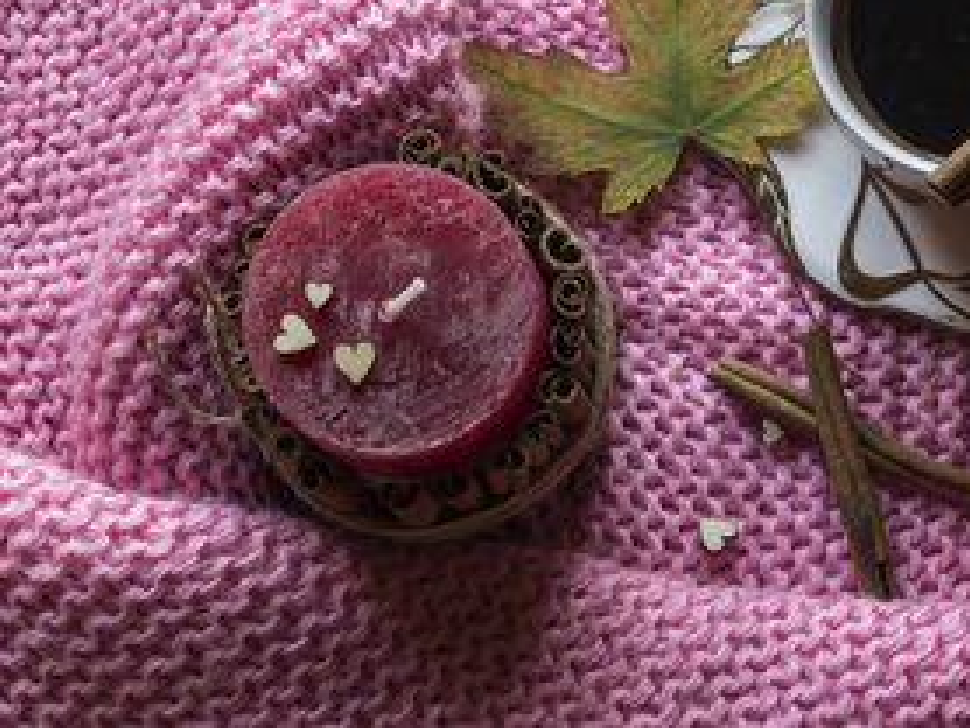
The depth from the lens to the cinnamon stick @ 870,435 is 77.9 cm.
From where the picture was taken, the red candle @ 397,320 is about 70.4 cm away.
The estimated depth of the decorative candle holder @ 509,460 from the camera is 72.7 cm.
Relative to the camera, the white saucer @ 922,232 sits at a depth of 77.9 cm.
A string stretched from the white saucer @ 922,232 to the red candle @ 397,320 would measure 16.5 cm.
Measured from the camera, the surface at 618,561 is 77.4 cm away.
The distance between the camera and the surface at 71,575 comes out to 73.0 cm.
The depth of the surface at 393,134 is 76.8 cm.
